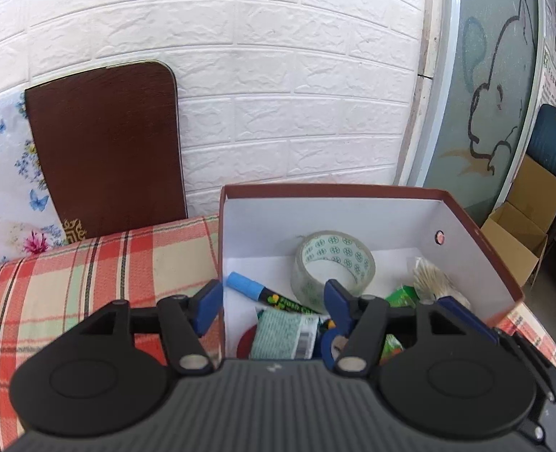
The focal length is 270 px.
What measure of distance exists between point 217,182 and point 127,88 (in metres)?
0.204

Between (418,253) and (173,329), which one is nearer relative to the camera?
(173,329)

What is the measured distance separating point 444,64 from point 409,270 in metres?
0.448

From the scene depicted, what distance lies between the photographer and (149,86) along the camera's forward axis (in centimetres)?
27.1

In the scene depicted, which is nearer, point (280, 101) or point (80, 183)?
point (80, 183)

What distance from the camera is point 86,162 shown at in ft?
0.917

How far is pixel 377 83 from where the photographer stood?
1.406 ft

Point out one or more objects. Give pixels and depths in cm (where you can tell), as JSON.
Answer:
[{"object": "cardboard carton", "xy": [520, 220]}, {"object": "brown box", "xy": [351, 189], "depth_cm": 28.2}, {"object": "green packet", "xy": [401, 295]}, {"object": "blue-capped black marker", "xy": [258, 294], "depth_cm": 27.1}, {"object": "teal-and-white packet", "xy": [287, 331]}, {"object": "brown board", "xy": [106, 148], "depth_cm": 28.6}]

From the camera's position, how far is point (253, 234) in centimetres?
29.8

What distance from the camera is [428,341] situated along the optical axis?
0.064m

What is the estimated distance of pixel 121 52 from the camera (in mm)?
241

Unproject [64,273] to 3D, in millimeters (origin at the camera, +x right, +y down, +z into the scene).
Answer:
(-284, 64, 271)

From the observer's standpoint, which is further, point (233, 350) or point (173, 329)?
point (233, 350)

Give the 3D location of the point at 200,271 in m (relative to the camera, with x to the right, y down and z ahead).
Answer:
(-0.091, 0.054, 0.302)

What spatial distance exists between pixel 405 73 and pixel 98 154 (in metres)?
0.559

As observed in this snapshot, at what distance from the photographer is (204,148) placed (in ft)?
1.226

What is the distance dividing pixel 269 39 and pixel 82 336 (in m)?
0.394

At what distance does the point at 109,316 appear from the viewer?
78 millimetres
